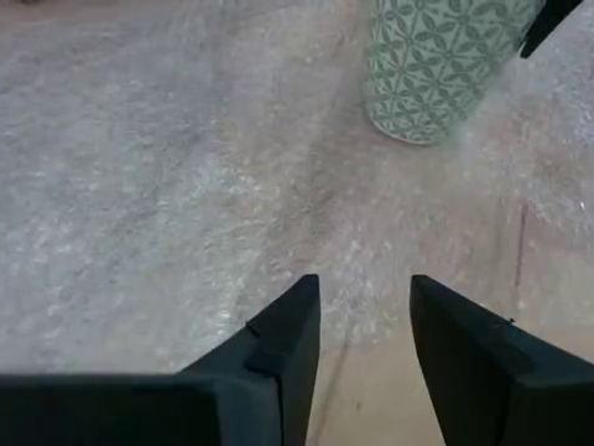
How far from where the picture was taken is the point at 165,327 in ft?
0.674

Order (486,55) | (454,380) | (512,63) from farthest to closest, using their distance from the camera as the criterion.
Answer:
(512,63), (486,55), (454,380)

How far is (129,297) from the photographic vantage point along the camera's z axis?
214mm

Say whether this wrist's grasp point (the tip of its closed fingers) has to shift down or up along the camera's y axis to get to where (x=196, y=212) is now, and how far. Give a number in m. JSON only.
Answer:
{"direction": "up", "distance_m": 0.026}

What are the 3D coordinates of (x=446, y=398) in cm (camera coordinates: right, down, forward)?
(3.0, 3.6, 7.9)

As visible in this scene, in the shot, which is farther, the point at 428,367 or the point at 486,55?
the point at 486,55

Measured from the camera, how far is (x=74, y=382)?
0.119ft

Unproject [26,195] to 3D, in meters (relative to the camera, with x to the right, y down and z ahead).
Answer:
(-0.158, -0.016, 0.249)

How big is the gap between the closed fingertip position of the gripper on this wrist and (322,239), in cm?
11.6

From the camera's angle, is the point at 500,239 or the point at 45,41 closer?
the point at 500,239

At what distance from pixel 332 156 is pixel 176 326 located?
0.431 feet

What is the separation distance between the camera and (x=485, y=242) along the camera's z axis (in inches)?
8.50

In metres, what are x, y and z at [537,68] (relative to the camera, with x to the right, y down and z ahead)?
(0.175, -0.112, 0.276)

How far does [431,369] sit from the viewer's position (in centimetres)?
8.7

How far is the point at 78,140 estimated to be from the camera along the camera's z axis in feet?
0.875

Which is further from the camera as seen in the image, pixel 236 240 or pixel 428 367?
pixel 236 240

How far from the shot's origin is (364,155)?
0.248 meters

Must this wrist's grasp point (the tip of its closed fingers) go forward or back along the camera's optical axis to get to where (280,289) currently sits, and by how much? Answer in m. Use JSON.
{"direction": "forward", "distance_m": 0.103}

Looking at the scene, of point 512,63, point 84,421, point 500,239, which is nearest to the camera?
point 84,421

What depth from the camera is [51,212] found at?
0.794ft

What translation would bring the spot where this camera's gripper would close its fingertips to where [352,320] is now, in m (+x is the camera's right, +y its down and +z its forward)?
(0.008, 0.029, 0.093)

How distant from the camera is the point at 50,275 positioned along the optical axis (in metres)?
0.223

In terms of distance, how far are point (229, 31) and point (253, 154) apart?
0.392ft

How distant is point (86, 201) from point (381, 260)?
6.87 inches

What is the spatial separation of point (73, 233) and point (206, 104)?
0.374ft

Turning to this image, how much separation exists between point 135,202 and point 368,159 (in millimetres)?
141

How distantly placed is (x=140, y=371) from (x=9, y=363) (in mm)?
64
